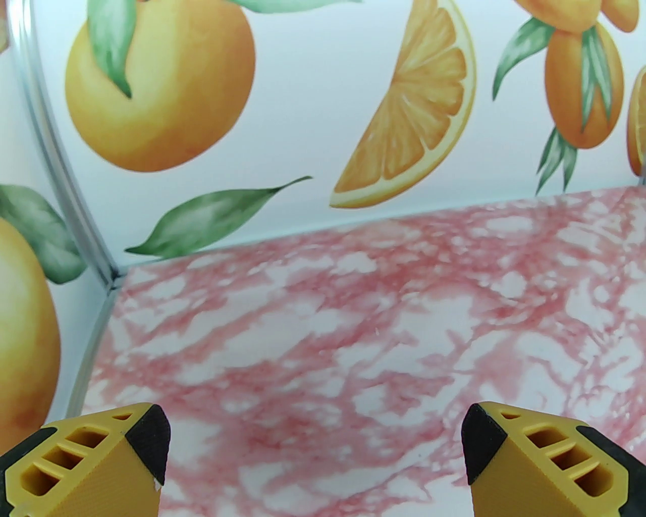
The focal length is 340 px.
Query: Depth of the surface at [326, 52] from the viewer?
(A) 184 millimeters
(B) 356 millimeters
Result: B
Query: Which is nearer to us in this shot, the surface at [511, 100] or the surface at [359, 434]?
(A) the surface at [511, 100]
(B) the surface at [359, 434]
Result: B
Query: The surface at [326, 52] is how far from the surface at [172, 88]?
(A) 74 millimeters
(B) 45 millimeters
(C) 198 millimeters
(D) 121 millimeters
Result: C
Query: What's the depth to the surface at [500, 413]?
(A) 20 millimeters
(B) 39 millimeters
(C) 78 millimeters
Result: C
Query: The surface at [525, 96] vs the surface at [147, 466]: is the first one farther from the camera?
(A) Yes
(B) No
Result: A
